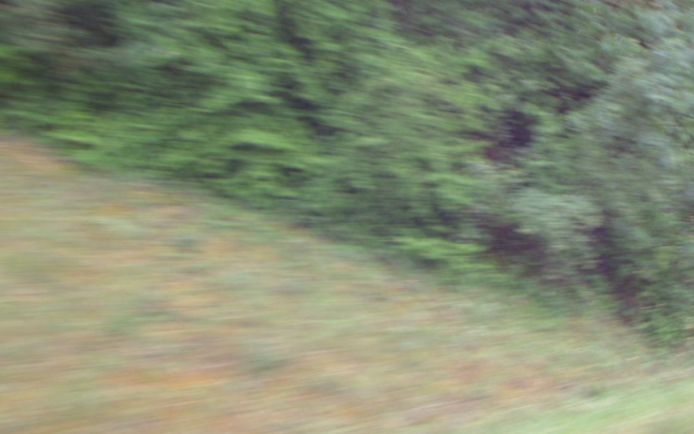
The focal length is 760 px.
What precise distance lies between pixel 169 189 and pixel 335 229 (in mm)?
1783

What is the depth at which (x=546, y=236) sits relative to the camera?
7956 millimetres

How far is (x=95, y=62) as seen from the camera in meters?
8.61

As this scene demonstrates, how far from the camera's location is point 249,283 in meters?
6.70

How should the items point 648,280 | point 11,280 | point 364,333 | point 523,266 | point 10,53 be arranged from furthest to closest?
point 648,280 > point 523,266 > point 10,53 > point 364,333 > point 11,280

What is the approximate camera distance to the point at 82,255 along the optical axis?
634cm

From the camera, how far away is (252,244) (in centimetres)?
739

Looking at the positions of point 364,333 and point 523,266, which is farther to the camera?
point 523,266

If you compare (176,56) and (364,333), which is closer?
(364,333)

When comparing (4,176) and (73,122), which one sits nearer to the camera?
(4,176)

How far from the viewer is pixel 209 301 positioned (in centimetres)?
630

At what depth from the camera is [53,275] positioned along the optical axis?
19.4 ft

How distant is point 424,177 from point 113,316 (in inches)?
139

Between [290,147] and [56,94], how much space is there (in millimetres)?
2568

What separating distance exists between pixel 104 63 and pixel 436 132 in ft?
12.4

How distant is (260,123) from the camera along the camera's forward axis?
868 centimetres

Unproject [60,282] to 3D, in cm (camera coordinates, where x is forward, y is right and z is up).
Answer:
(587, -213, -48)

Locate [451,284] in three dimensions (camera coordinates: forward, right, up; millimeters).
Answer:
(8014, 1123, -691)

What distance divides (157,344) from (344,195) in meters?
3.68

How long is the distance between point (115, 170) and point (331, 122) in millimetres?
2209

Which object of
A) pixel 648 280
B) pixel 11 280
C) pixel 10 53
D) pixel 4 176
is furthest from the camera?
pixel 648 280

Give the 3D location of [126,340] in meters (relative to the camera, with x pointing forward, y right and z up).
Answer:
(5.53, -1.56, -0.85)

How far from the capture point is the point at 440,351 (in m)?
6.80
